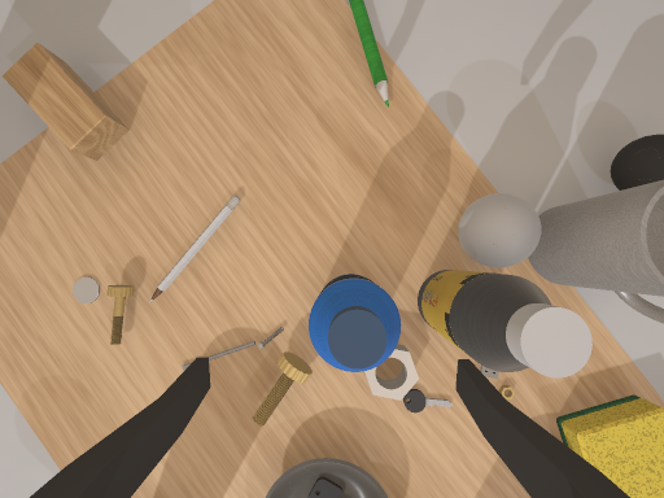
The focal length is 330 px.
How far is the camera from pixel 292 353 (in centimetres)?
28.3

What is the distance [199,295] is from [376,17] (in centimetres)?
28.9

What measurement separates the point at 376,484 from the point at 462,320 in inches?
6.49

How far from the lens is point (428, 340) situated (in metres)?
0.283

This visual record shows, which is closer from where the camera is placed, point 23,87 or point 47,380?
point 23,87

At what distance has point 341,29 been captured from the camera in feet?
0.965

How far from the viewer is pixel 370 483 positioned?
26.4 centimetres

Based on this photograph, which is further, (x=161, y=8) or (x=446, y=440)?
(x=161, y=8)

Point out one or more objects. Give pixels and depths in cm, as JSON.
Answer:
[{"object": "nut", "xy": [397, 383], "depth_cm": 27.1}, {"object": "bottle", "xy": [354, 326], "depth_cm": 17.0}, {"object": "hex key", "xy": [225, 353], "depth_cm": 28.4}, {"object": "bolt", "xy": [291, 371], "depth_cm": 25.7}, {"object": "ball", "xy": [499, 230], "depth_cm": 23.0}]

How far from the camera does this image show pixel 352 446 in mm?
282

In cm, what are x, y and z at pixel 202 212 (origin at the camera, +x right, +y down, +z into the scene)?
(-11.3, -3.2, 29.2)

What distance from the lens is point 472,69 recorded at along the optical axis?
290 mm

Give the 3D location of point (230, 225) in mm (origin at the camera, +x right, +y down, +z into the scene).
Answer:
(-89, -21, 291)

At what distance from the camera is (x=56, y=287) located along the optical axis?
29.4 centimetres

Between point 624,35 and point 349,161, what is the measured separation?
0.852ft

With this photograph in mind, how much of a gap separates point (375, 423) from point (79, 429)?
0.839 ft

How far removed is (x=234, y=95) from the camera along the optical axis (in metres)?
0.295
